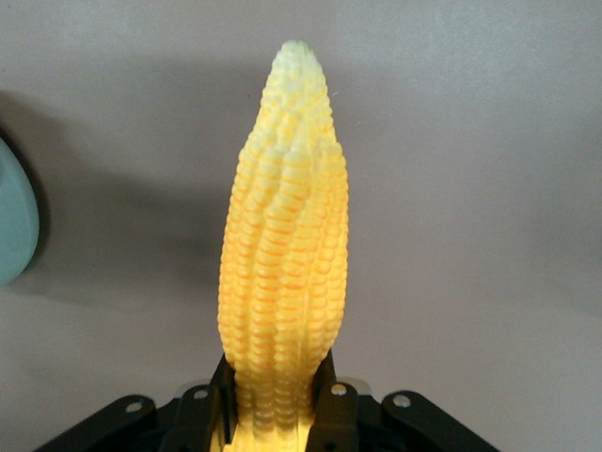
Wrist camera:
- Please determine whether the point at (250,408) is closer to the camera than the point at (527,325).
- yes
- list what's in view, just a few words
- corn, black gripper, light blue-green rounded object, grey surface
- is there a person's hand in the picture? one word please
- no
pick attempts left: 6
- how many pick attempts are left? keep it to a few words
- 6 attempts left
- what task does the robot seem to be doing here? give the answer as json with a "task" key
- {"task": "gripping an ear of corn"}
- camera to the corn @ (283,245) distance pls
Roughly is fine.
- about 113 mm
